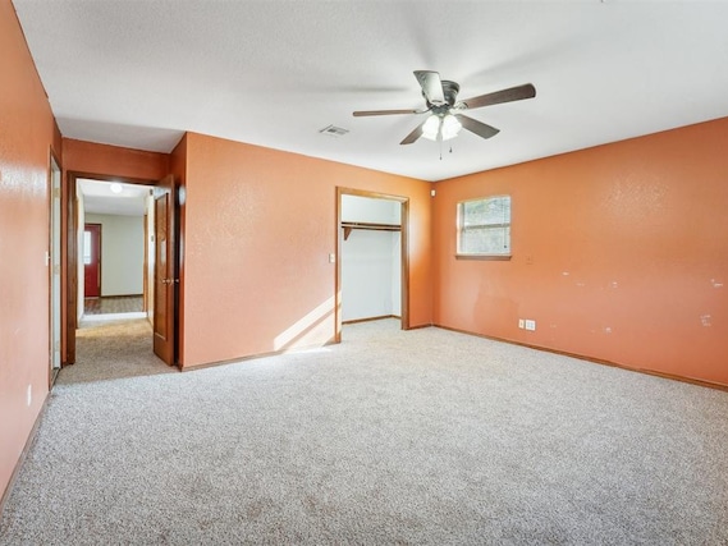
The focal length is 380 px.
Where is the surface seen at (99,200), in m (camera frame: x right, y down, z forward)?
(-5.41, -1.49, 7.96)

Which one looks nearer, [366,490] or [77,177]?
[366,490]

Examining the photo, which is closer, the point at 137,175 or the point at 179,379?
the point at 179,379

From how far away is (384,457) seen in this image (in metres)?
2.20

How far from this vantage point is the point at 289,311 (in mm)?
4606

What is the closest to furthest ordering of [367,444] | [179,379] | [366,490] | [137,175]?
[366,490] → [367,444] → [179,379] → [137,175]

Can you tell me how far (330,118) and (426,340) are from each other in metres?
3.17

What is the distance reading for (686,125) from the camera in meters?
3.45

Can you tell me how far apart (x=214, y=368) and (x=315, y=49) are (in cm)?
312

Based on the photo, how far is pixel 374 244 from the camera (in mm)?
6904

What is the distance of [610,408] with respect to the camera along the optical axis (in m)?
2.87

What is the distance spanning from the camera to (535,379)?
3.58 metres

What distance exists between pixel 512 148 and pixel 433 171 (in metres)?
1.37

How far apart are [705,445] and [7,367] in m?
3.93

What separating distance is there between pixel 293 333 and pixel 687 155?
4.46 metres

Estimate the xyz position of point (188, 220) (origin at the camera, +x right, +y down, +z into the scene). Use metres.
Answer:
(-1.75, -0.53, 3.87)

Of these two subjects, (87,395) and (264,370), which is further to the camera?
(264,370)

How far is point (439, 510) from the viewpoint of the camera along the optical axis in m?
1.73

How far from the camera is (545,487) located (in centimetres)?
189

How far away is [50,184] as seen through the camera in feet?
10.8

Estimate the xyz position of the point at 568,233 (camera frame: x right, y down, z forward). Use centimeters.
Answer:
(242, -47, 439)

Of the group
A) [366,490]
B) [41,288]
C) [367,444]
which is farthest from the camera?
[41,288]

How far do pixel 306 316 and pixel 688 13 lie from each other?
4169 millimetres
